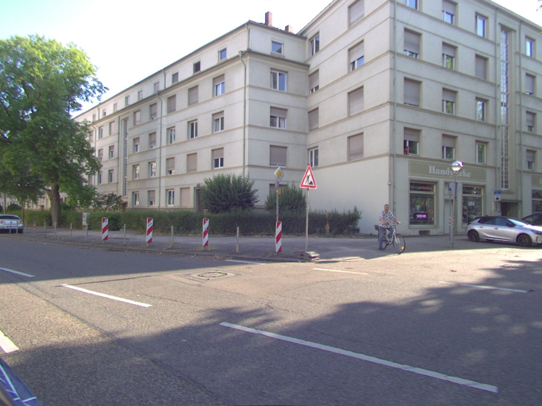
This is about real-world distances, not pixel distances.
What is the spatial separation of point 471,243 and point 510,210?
11.6 m

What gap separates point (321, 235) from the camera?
18668 mm

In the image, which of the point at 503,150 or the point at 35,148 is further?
the point at 35,148

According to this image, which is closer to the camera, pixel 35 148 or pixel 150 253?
pixel 150 253

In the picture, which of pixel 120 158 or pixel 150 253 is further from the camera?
pixel 120 158

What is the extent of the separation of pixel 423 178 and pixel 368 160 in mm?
3607

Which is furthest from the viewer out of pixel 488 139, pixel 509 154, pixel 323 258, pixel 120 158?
pixel 120 158

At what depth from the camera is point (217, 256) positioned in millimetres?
11237

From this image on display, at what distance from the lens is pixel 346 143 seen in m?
23.5

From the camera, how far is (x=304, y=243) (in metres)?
15.6

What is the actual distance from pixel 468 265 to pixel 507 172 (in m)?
21.8

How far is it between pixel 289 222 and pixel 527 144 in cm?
2155

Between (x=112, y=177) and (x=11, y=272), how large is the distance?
37.5 meters

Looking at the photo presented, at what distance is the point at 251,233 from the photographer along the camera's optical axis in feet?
62.4

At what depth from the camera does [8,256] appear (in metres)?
11.7

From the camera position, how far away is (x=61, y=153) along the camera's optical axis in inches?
1119

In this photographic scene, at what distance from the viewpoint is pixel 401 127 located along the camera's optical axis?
67.1 feet

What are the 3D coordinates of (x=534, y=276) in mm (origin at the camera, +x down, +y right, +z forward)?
(1607, 5945, 7649)

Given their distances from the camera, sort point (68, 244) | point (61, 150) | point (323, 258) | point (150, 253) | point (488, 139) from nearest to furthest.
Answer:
point (323, 258), point (150, 253), point (68, 244), point (488, 139), point (61, 150)

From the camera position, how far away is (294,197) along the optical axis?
20299 mm

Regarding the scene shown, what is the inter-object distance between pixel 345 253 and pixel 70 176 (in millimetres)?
27959

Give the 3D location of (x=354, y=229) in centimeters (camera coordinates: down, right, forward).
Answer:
(145, 472, 1910)

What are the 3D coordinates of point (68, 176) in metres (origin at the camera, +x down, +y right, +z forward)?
(-2.33, -18.07, 30.07)
